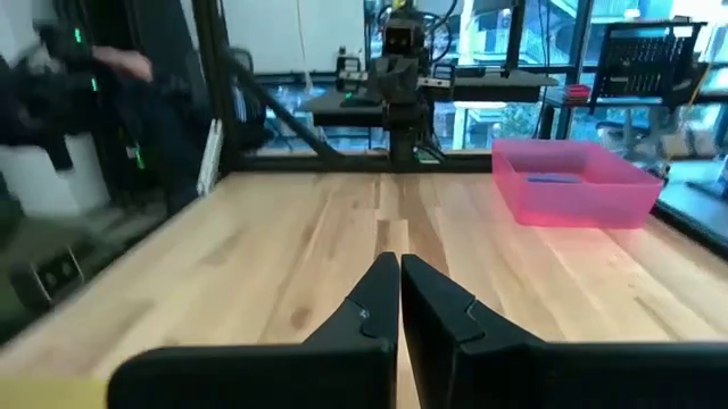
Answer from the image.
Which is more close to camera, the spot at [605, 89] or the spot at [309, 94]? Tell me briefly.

The spot at [605, 89] is nearer the lens.

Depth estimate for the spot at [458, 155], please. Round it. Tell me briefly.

About 80 cm from the camera.

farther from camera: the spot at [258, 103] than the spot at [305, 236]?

Yes

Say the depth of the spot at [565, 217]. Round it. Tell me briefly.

About 51 cm.

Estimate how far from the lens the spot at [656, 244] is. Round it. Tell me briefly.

Approximately 47 cm.

